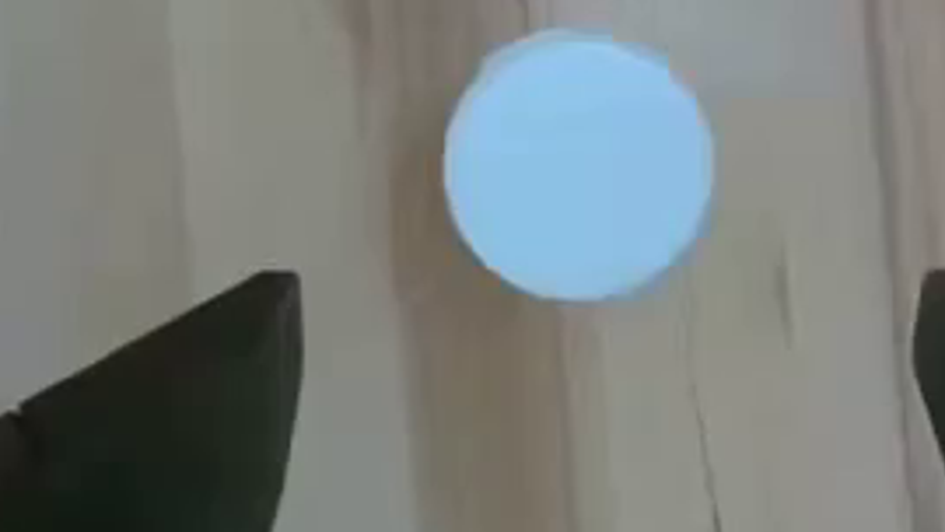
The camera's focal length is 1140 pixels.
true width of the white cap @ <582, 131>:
1.7 in
